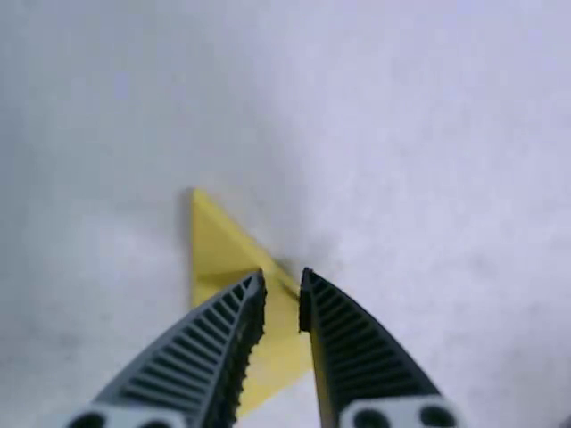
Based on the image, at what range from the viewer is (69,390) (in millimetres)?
155

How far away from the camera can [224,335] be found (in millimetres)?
99

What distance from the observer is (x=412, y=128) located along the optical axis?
121mm

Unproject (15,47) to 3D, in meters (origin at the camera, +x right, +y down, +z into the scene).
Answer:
(-0.074, -0.046, 0.110)

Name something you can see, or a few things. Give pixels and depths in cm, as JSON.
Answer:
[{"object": "yellow triangle", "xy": [219, 254], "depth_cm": 12.9}]

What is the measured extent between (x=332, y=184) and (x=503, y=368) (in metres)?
0.10

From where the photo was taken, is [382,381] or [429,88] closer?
[382,381]

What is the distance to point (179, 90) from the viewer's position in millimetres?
115

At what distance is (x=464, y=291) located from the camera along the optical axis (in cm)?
14.1

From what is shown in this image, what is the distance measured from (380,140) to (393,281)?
49 mm

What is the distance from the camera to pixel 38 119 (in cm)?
11.8

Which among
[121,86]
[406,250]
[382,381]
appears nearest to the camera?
[382,381]

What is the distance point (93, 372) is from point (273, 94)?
0.12 metres

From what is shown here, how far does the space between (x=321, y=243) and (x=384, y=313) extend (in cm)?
3.6

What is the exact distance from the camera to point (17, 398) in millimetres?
156

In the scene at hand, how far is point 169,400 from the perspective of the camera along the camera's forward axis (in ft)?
0.27

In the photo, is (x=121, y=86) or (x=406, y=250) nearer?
(x=121, y=86)

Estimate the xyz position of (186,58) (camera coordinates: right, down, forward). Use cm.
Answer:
(-2.7, -4.3, 11.2)
